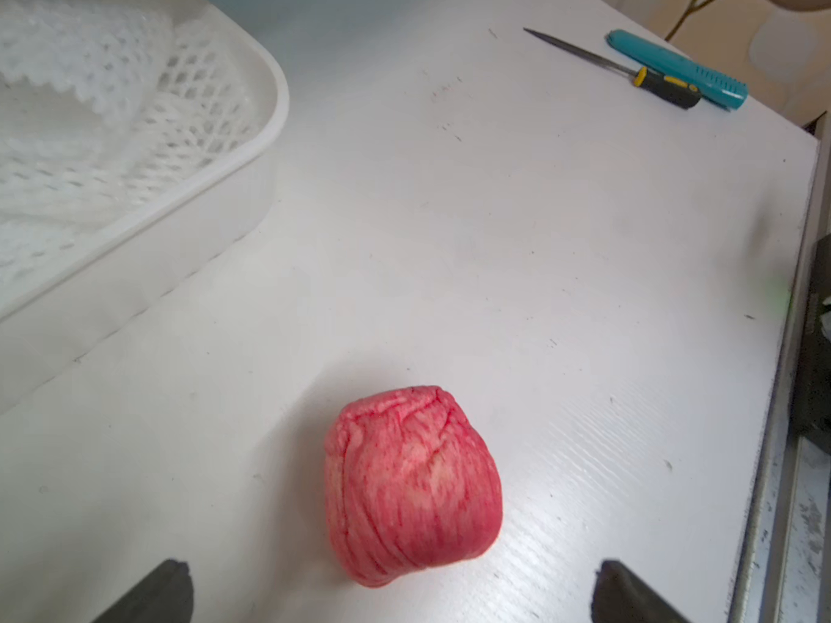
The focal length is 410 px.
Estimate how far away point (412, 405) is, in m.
0.151
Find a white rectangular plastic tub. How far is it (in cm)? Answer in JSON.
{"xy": [184, 226], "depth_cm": 17.9}
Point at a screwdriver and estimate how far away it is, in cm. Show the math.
Position in the image: (677, 92)
Edge pixels: (555, 37), (698, 101)
Size in pixels = √((698 - 555)² + (101 - 37)²) = 157 px
True size ≈ 14.3 cm
Depth = focal length × true size / size in pixels = 410 × 14.3 / 157 = 37.3 cm
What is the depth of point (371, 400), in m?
0.154
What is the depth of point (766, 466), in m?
0.242
